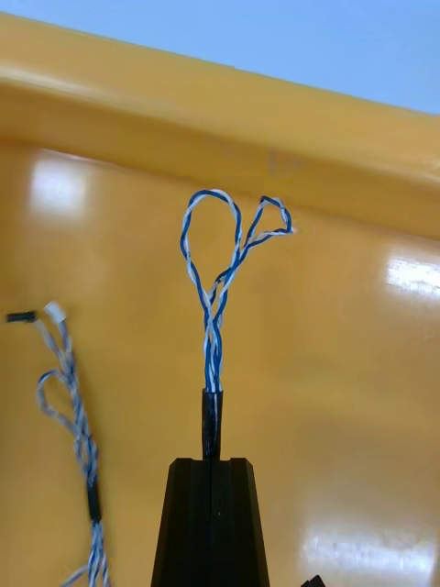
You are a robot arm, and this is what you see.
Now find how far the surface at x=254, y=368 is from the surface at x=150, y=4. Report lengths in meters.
0.155 m.
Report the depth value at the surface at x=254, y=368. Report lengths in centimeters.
15.9 cm.
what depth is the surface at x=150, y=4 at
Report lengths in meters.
0.142 m.
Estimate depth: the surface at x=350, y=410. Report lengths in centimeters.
16.1 cm.
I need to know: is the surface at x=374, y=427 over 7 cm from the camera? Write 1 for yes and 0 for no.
1
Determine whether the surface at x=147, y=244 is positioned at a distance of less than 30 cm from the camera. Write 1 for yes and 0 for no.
1
